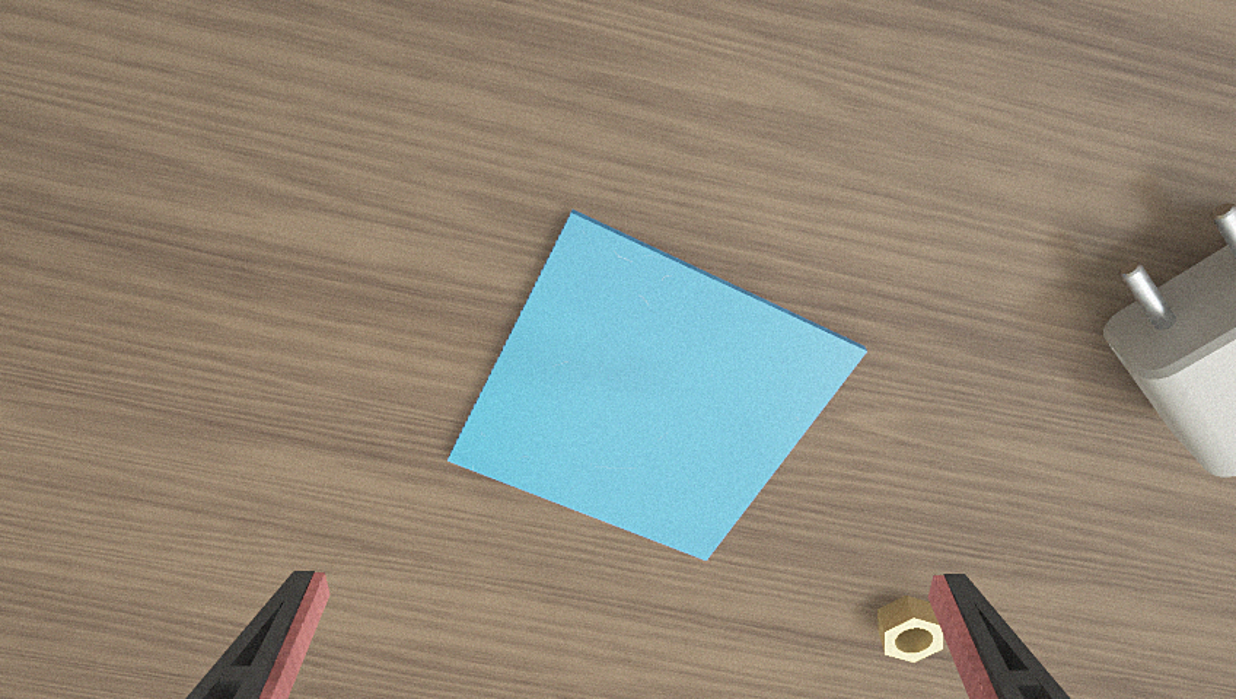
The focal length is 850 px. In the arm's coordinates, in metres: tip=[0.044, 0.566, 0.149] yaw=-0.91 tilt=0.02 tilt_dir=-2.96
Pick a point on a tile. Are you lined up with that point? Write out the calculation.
Tile: at (649, 391)
Where the gripper would land: (630, 397)
Offset right in the image ≈ 0.004 m
Offset up in the image ≈ 0.002 m
Image right, in the arm's axes = (cos(yaw), sin(yaw)) = (cos(-0.91), sin(-0.91)) = (0.614, -0.790)
Image up, in the arm's axes = (-sin(yaw), cos(yaw)) = (0.790, 0.614)
Move = offset right × image right + offset up × image up = 0.004 × (0.614, -0.790) + 0.002 × (0.790, 0.614) = (0.004, -0.002) m
New position = tip + move = (0.044, 0.566) + (0.004, -0.002) = (0.048, 0.564) m
Length of the move = √(0.004² + (-0.002)²) = 0.004 m
Lined up (within 0.02 m)? 0.004 < 0.02, so yes
